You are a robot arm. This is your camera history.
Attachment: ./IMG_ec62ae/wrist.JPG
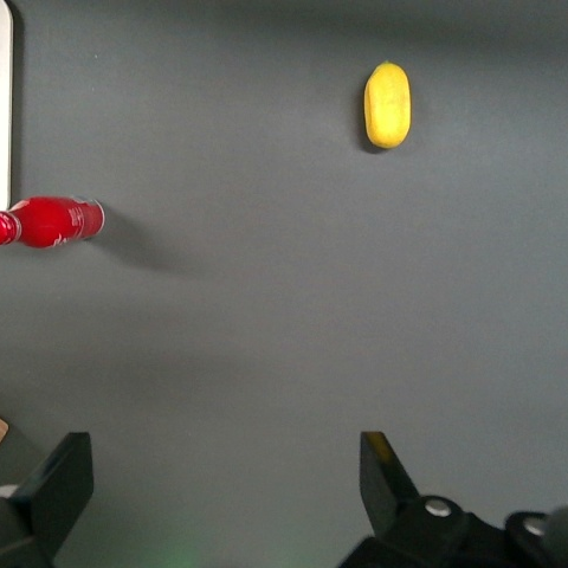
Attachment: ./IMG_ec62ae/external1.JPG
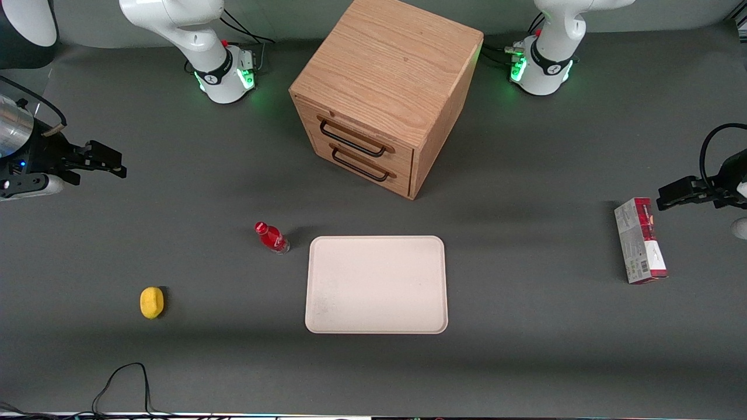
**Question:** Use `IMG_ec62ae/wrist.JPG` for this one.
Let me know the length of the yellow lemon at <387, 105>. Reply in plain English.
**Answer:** From one end to the other, the yellow lemon at <387, 105> is roughly 8.8cm.

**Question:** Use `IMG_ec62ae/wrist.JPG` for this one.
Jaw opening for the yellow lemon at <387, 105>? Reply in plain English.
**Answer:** A gripper closing on the yellow lemon at <387, 105> needs an opening of about 4.8cm.

